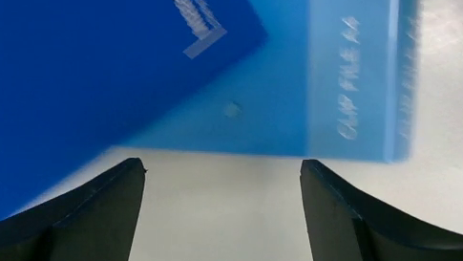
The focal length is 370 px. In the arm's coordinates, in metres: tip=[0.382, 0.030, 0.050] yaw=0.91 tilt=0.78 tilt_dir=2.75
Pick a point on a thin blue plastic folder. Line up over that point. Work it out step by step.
Thin blue plastic folder: at (87, 9)
Where the gripper would land: (242, 149)
Error right in the picture ~ -0.080 m
Error up in the picture ~ 0.071 m
Picture right, in the arm's axes = (cos(yaw), sin(yaw)) = (cos(0.91), sin(0.91)) = (0.614, 0.790)
Picture up, in the arm's axes = (-sin(yaw), cos(yaw)) = (-0.790, 0.614)
Move = error right * picture right + error up * picture up = -0.080 * (0.614, 0.790) + 0.071 * (-0.790, 0.614) = (-0.105, -0.020) m
Goal = tip + move = (0.382, 0.030) + (-0.105, -0.020) = (0.277, 0.010) m
Distance to move = sqrt((-0.105)**2 + (-0.020)**2) = 0.107 m
Lined up to begin with (within 0.02 m)? 0.107 >= 0.02, so no
